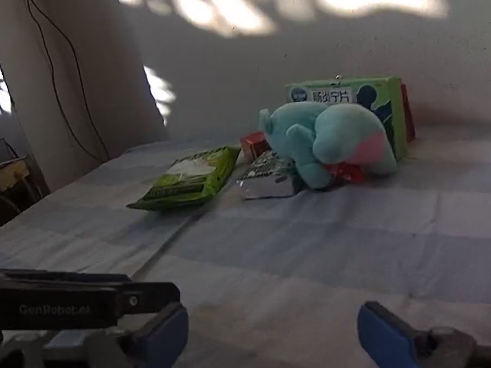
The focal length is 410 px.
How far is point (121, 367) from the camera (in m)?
0.077
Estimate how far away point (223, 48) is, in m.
0.558
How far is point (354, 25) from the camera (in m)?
0.448
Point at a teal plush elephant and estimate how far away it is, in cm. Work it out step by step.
Pixel: (311, 133)
Edges: (275, 152), (384, 128)
Span in pixels = sqrt((384 - 275)**2 + (152 - 128)**2) = 112 px
True span ~ 9.4 cm
Distance from the camera = focal length * true span / span in pixels = 410 * 9.4 / 112 = 34.4 cm
